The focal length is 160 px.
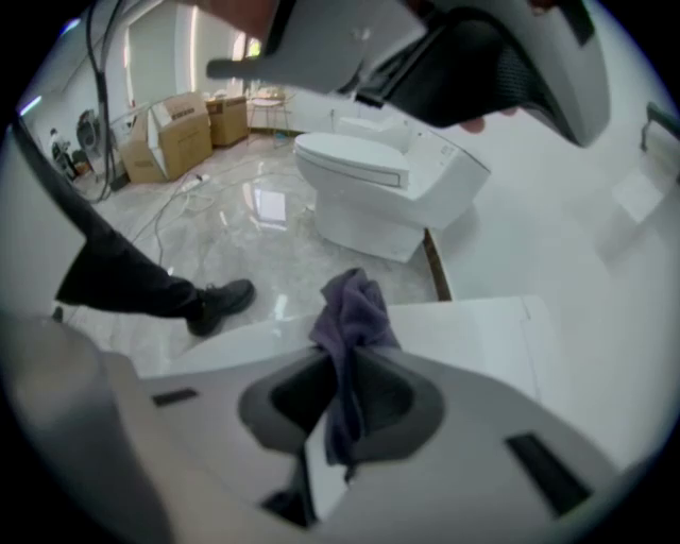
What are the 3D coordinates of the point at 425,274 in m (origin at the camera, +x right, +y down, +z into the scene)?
(0.481, 0.033, 0.862)

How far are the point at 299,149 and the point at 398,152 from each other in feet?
1.355

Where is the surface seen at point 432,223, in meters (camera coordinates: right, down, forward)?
(0.372, -0.185, 0.591)

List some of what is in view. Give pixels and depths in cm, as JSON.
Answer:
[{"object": "purple cloth", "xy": [351, 315], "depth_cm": 10.9}]

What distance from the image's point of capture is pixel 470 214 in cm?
63.4

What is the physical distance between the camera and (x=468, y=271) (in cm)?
62.7

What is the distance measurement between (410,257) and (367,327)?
0.833 meters

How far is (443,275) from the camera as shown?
0.773 m

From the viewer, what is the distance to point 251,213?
83.7 cm

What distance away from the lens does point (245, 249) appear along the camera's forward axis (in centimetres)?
70.0

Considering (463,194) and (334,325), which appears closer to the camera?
(334,325)

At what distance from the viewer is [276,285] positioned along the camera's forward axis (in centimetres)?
64.0

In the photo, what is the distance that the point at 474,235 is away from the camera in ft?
1.995

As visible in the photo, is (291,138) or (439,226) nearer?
(439,226)

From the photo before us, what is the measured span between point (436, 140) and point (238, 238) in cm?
99.6

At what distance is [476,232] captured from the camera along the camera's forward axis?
0.597m

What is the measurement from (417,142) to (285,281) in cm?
89.2

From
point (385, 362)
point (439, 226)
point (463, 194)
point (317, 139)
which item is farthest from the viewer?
point (439, 226)
